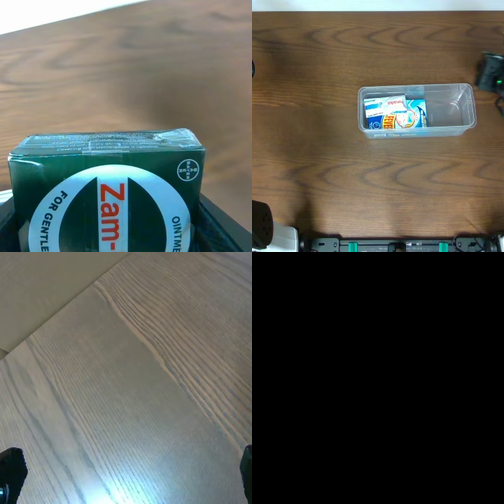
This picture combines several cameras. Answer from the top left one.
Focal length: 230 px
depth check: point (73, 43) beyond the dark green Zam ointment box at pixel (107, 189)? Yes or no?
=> yes
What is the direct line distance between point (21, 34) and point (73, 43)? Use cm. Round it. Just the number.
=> 11
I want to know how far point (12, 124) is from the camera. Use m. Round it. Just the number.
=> 0.37
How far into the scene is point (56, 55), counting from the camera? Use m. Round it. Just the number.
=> 0.41
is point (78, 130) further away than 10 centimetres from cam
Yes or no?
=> yes
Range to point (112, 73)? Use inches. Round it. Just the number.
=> 15
